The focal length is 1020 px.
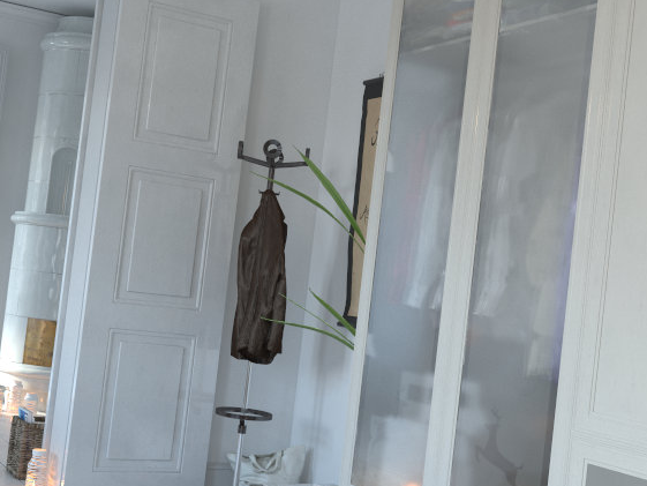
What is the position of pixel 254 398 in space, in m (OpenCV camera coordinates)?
(-0.33, 0.75, 4.89)

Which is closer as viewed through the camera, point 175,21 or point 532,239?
point 175,21

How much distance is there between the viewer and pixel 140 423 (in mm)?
4502

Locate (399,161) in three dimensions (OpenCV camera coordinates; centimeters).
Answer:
(44, -48, 601)

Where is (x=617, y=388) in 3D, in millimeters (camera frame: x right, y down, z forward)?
(653, 324, 2322)

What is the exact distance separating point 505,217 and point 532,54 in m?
0.94

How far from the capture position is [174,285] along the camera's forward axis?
458cm

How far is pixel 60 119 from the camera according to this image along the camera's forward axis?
22.7 feet

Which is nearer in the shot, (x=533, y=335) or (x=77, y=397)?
(x=77, y=397)

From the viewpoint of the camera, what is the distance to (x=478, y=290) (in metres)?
5.10

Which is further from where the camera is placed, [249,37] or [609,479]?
[249,37]

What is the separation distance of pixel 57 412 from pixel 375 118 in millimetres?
1958

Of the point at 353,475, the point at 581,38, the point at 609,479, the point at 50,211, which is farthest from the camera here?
the point at 50,211

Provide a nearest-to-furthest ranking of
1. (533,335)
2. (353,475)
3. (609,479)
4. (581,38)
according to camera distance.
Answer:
(609,479) → (533,335) → (581,38) → (353,475)

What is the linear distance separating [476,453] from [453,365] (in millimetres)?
2386

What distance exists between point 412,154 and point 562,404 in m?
3.58

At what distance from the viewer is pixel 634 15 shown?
7.91ft

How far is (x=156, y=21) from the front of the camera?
4518 millimetres

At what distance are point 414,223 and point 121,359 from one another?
6.42 feet

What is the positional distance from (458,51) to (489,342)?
1685 mm

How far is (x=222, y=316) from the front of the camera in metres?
4.70

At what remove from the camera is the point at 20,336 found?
6.82 metres

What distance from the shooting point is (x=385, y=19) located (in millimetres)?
4714
